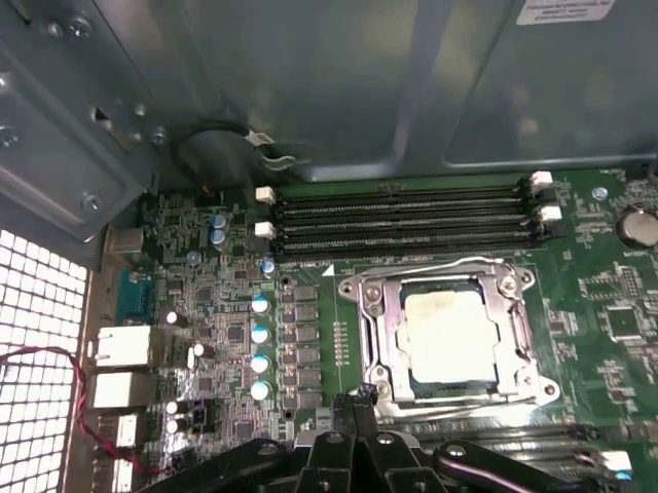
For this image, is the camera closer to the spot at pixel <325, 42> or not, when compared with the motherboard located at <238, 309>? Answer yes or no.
Yes
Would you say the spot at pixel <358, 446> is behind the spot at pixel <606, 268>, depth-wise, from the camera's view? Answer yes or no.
No
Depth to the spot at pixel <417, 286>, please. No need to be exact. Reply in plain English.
8 inches or so.
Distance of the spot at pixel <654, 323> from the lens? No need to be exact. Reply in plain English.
Close to 8 inches.
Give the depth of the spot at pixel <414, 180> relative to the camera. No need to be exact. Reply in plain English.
It's 9 inches away.
